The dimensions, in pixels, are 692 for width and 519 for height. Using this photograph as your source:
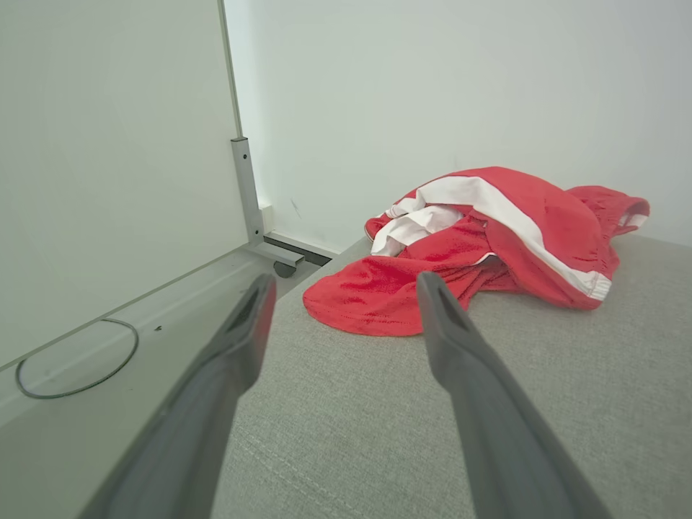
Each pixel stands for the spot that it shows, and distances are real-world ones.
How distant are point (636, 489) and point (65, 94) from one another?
0.90 m

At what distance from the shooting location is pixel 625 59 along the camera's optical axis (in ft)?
1.79

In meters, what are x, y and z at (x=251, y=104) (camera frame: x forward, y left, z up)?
(1.006, 0.267, 0.441)

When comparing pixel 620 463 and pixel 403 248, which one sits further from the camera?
pixel 403 248

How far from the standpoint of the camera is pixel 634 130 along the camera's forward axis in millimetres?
572

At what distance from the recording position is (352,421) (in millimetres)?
248

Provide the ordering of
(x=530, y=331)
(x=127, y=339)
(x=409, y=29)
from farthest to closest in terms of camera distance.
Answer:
(x=127, y=339), (x=409, y=29), (x=530, y=331)

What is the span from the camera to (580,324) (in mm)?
298

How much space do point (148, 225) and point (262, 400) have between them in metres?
0.67

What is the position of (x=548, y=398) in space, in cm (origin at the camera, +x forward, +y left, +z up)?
(24.2, -14.5, -10.0)

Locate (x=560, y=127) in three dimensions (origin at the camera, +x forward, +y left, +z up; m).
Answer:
(0.627, -0.384, 0.236)

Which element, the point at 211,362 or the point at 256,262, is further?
the point at 256,262

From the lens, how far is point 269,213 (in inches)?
43.74

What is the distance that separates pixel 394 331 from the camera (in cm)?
30.8

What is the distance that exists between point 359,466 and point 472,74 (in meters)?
0.71

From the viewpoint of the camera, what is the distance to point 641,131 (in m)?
0.57

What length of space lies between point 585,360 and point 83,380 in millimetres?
883

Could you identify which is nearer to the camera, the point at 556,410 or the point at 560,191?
the point at 556,410

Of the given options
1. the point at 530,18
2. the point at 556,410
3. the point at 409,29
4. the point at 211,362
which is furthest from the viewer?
the point at 409,29

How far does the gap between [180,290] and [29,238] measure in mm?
398

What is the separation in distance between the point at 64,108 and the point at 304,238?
2.110 ft

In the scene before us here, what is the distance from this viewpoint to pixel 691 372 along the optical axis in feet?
0.81

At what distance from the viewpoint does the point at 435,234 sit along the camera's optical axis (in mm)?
361
